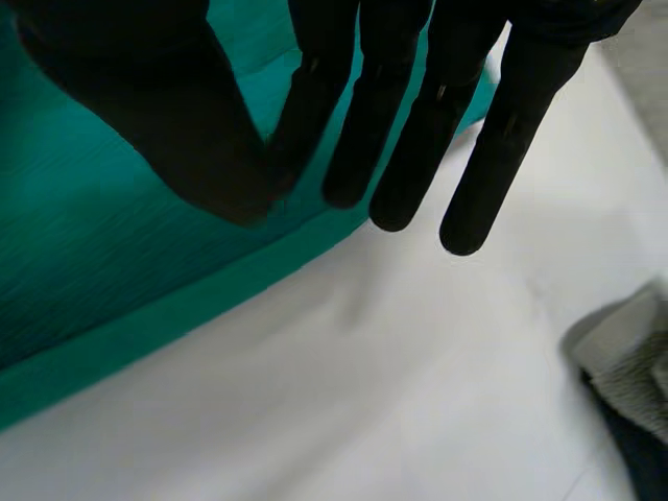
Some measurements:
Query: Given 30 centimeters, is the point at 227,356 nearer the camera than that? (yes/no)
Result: Yes
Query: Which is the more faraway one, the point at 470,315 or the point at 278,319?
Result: point at 470,315
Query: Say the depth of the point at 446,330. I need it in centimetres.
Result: 23.7
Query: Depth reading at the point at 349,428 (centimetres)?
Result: 19.1
